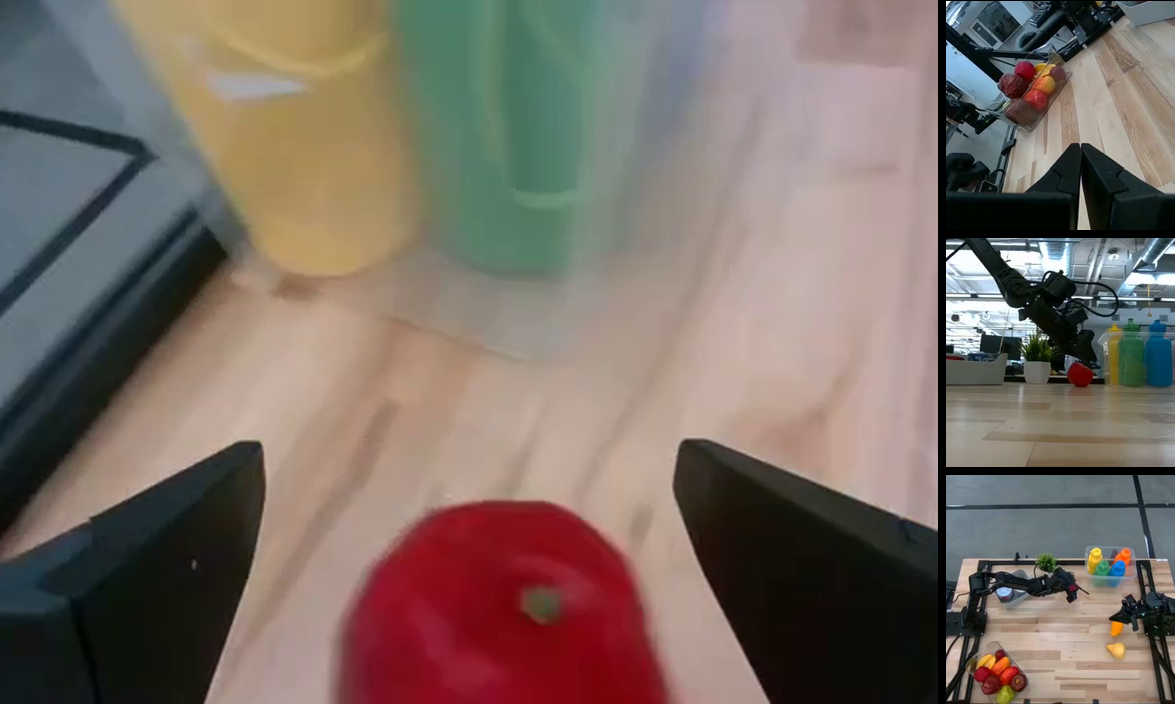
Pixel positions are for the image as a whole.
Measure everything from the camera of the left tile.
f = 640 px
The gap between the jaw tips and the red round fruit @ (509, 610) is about 1.0 inches.
